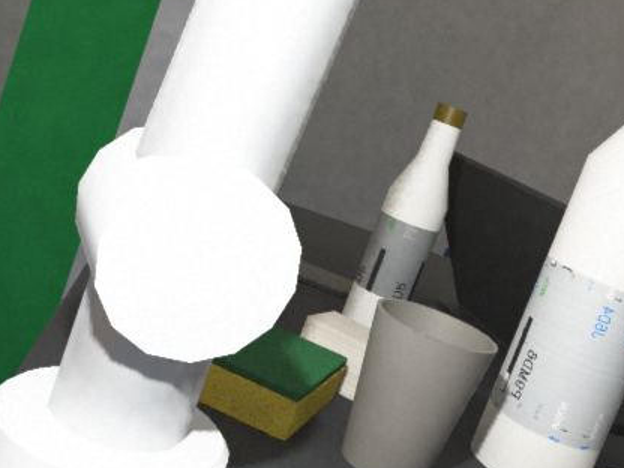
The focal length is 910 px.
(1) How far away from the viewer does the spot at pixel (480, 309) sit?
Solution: 107 cm
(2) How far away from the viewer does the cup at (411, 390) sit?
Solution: 55 cm
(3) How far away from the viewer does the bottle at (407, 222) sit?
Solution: 86 cm
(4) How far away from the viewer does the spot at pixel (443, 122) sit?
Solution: 85 cm
